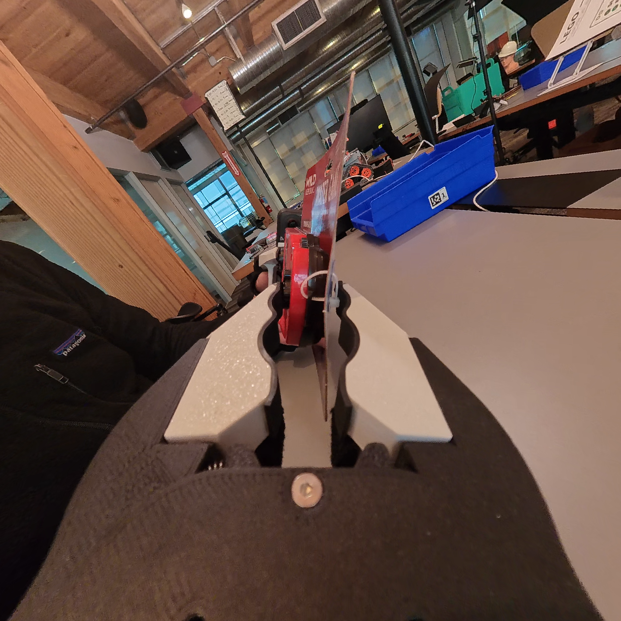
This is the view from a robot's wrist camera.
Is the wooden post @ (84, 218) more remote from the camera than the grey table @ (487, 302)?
Yes
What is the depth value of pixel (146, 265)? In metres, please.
0.736 m
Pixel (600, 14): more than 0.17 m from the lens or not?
Yes
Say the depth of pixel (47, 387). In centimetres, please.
27.4 cm
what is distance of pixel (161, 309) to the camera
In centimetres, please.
78.9 cm
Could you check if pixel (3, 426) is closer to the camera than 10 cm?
No
